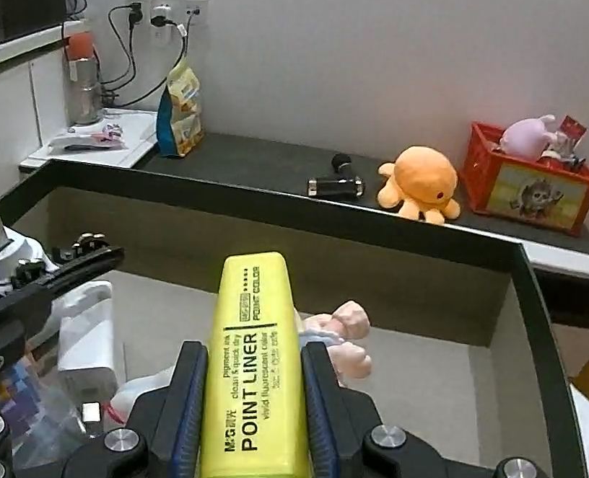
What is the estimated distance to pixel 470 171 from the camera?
1.07m

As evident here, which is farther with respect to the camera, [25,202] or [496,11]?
[496,11]

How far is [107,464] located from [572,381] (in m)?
1.38

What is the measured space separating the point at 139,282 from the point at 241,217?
68mm

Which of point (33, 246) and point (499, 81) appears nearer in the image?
point (33, 246)

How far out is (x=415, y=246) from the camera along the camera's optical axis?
0.22 metres

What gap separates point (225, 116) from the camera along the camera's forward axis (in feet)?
3.89

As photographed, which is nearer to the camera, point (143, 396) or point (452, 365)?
point (143, 396)

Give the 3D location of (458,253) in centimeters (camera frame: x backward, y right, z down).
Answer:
(-22.1, 8.6, 0.7)

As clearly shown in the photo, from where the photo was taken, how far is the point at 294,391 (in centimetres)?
10.0

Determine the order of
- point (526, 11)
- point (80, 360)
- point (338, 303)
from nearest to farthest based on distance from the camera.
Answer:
point (80, 360)
point (338, 303)
point (526, 11)

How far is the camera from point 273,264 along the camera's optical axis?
5.17 inches

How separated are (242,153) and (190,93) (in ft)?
0.67

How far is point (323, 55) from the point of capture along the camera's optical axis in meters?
1.06

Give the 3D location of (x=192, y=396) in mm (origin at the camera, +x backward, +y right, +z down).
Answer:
(-90, -21, 34)

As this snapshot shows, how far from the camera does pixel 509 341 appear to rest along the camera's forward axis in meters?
0.20

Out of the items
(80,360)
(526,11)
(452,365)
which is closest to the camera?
(80,360)

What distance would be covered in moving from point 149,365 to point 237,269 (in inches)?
3.66

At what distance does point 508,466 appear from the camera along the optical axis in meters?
0.07

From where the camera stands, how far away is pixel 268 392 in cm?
9.9

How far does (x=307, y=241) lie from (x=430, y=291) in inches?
2.80

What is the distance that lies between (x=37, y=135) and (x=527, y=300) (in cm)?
112.3

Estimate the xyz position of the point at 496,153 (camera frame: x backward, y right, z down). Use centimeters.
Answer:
(-91.3, 45.7, -18.9)
